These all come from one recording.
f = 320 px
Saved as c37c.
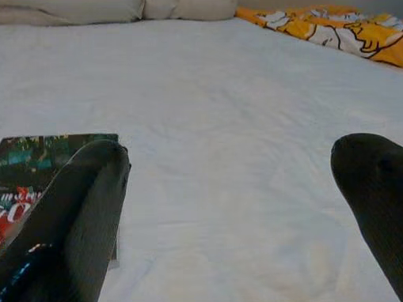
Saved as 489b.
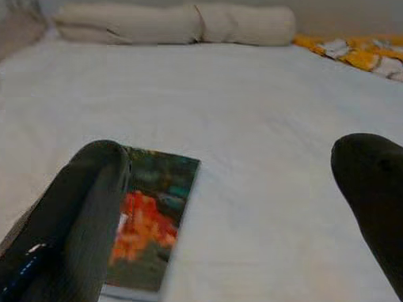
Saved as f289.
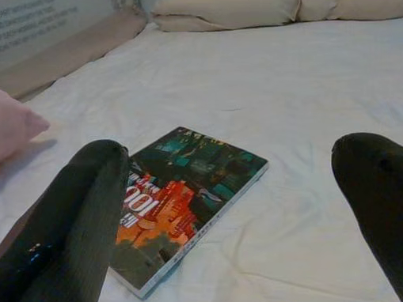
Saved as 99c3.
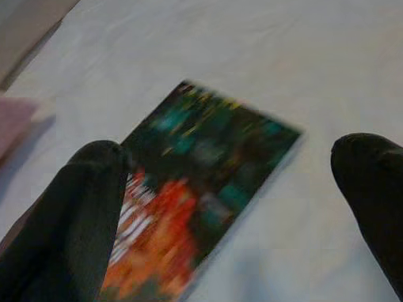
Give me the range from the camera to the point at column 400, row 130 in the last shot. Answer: 22.1 cm
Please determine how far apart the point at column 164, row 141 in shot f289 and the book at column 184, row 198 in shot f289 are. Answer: 12.1 cm
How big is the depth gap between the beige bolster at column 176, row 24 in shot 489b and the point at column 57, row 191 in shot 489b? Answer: 95.9 cm
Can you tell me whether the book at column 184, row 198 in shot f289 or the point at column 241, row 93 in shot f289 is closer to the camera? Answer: the book at column 184, row 198 in shot f289
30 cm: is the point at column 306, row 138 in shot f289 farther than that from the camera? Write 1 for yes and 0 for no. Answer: 1
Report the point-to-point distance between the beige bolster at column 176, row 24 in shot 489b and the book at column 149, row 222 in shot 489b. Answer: 85.6 cm
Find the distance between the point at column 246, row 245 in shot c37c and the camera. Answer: 30.8 cm
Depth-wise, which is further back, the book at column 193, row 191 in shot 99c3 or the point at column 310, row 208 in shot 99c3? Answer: the book at column 193, row 191 in shot 99c3
